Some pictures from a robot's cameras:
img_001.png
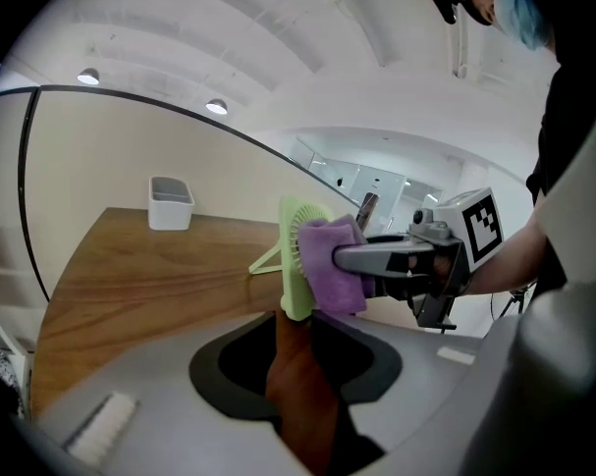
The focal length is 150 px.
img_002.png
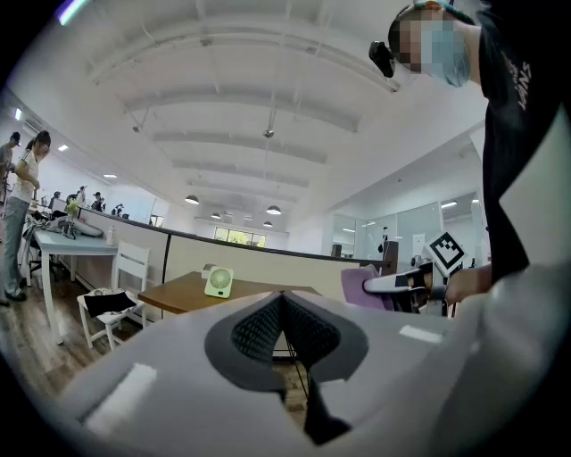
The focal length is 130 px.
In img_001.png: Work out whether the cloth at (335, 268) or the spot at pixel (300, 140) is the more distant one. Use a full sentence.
As for the cloth at (335, 268) and the spot at pixel (300, 140), the farther away is the spot at pixel (300, 140).

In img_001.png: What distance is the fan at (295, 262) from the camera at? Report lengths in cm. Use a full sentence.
From the lens, the fan at (295, 262) is about 17.3 centimeters away.

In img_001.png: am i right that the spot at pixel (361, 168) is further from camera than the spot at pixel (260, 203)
yes

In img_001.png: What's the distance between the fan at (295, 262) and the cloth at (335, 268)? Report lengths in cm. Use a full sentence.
The real-world distance between the fan at (295, 262) and the cloth at (335, 268) is approximately 4.7 centimeters.

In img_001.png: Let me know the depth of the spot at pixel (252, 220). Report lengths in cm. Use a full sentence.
The spot at pixel (252, 220) is at a depth of 54.6 centimeters.

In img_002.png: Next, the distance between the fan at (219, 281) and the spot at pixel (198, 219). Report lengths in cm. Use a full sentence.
The spot at pixel (198, 219) lies at a distance from the fan at (219, 281) of about 620.6 centimeters.

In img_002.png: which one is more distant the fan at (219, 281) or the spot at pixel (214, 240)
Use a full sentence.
Of the fan at (219, 281) and the spot at pixel (214, 240), the more distant from the viewpoint is the spot at pixel (214, 240).

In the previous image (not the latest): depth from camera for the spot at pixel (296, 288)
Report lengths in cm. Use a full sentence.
The photo places the spot at pixel (296, 288) at a depth of 17.0 centimeters.

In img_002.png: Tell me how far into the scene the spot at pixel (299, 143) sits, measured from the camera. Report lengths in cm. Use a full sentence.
The depth at the spot at pixel (299, 143) is 324.9 centimeters.

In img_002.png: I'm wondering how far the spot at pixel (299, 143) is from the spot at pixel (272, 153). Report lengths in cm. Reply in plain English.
Straight-line distance, the spot at pixel (272, 153) to the spot at pixel (299, 143): 82.9 centimeters.

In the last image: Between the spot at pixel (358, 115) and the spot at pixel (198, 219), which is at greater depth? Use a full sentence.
Of the two, the spot at pixel (358, 115) and the spot at pixel (198, 219), the farther is the spot at pixel (198, 219).

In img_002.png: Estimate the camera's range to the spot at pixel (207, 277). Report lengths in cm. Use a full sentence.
Along the camera's viewing axis, the spot at pixel (207, 277) is 85.2 centimeters out.

